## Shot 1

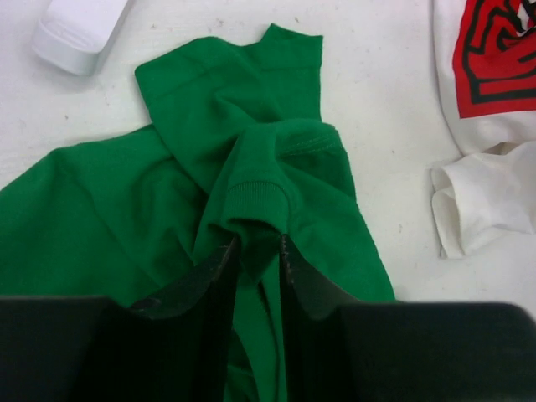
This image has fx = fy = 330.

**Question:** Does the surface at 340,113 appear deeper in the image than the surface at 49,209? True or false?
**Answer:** True

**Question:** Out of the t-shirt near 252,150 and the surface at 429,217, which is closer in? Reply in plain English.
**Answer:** Measured from the camera, the closer of the t-shirt near 252,150 and the surface at 429,217 is the t-shirt near 252,150.

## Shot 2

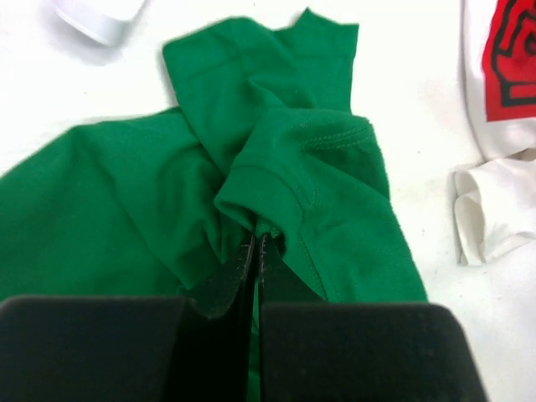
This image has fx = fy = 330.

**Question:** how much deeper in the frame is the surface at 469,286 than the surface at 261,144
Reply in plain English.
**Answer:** Seen from the camera, the surface at 469,286 lies further off than the surface at 261,144 by about 13.6cm.

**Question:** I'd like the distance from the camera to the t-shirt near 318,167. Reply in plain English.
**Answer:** The distance from the camera to the t-shirt near 318,167 is 18.3cm.

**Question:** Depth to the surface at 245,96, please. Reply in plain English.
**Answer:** The distance between the camera and the surface at 245,96 comes out to 18.9cm.

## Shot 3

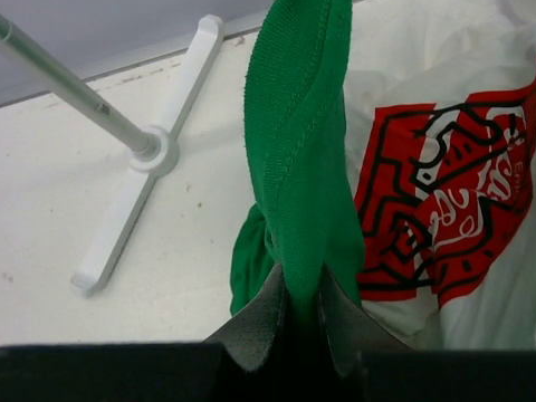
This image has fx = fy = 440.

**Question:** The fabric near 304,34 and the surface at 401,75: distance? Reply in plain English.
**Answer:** The vector from the fabric near 304,34 to the surface at 401,75 has a length of 42.7cm.

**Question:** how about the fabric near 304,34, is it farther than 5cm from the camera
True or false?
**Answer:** True

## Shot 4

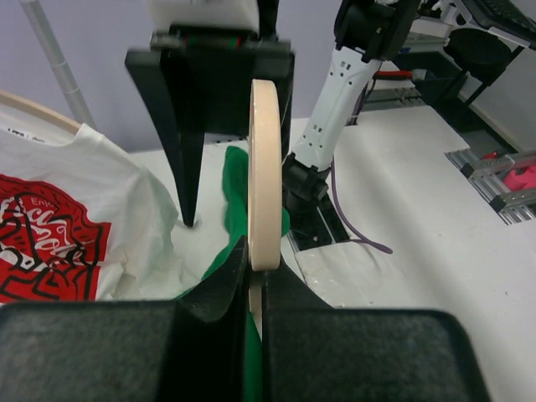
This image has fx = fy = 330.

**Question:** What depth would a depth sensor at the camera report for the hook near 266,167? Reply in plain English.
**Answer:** The estimated depth of the hook near 266,167 from the camera is 8.4cm.

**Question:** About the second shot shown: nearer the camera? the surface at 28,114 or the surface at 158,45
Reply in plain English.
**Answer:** Between the surface at 28,114 and the surface at 158,45, the lens is nearest to the surface at 28,114.

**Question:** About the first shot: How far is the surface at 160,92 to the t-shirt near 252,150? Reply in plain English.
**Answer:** From the surface at 160,92 to the t-shirt near 252,150 it is 7.5cm.

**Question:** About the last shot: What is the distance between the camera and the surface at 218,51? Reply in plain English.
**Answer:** The distance between the camera and the surface at 218,51 comes out to 18.4cm.

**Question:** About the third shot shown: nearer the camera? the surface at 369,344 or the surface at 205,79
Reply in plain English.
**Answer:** The surface at 369,344 and the surface at 205,79 differ in depth, and the closer of them is the surface at 369,344.

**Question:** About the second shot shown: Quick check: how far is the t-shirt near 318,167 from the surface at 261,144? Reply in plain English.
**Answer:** The estimated distance from the surface at 261,144 to the t-shirt near 318,167 is 3.9cm.

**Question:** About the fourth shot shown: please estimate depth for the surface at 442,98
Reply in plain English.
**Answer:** Along the camera's viewing axis, the surface at 442,98 is 237.1cm out.

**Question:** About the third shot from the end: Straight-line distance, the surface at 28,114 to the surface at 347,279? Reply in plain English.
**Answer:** Taking depth into account, the surface at 28,114 and the surface at 347,279 are 18.5cm apart.

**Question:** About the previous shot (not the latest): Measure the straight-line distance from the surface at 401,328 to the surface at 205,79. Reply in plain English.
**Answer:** The distance of the surface at 401,328 from the surface at 205,79 is about 38.3cm.

